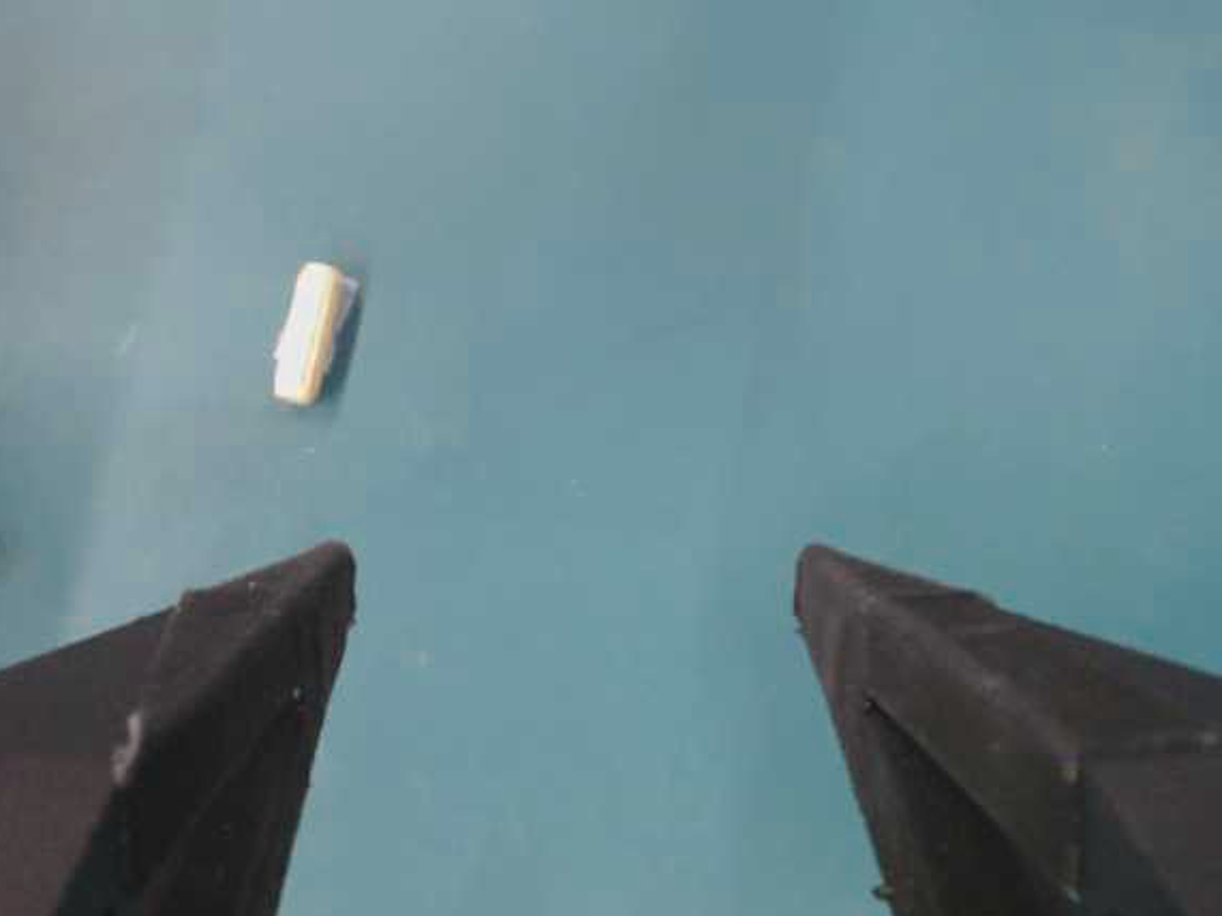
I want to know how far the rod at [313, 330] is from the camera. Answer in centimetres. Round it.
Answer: 24cm
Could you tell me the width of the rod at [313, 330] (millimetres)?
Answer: 13mm
